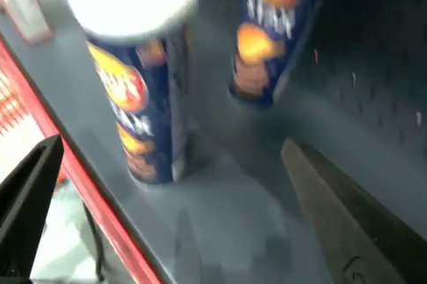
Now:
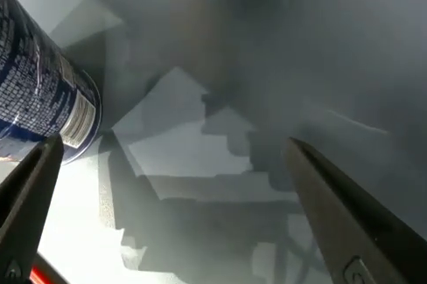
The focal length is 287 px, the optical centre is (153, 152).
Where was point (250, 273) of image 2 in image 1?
[256, 267]
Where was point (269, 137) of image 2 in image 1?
[275, 194]
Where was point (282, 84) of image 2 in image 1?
[284, 167]
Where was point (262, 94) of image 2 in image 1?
[272, 171]
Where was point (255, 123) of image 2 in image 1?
[267, 185]
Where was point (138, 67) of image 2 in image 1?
[206, 146]
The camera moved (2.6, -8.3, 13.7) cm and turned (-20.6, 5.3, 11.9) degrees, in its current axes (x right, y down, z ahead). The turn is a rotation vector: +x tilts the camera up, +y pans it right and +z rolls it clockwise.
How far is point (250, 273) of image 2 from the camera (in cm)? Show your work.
In image 1: (256, 267)
Lens distortion: small
Without the rotation = (256, 267) rotated by (20.6, -5.3, -11.9) degrees = (231, 139)
Shift in y = 139 - 273 = -134 px
Pixels from centre = 139 - 152 = -13 px
Depth = (focal length * move down - pixels from centre * move ahead) / shift = (287 * (-8.3) - (-13) * 13.7) / (-134) = (-2382.1 - (-178.1)) / (-134) = -2204 / (-134) = 16.4 cm
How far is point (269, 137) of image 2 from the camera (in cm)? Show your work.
In image 1: (275, 194)
Lens distortion: small
Without the rotation = (275, 194) rotated by (20.6, -5.3, -11.9) degrees = (243, 67)
Shift in y = 67 - 137 = -70 px
Pixels from centre = 67 - 152 = -85 px
Depth = (focal length * move down - pixels from centre * move ahead) / shift = (287 * (-8.3) - (-85) * 13.7) / (-70) = (-2382.1 - (-1164.5)) / (-70) = -1217.6 / (-70) = 17.4 cm
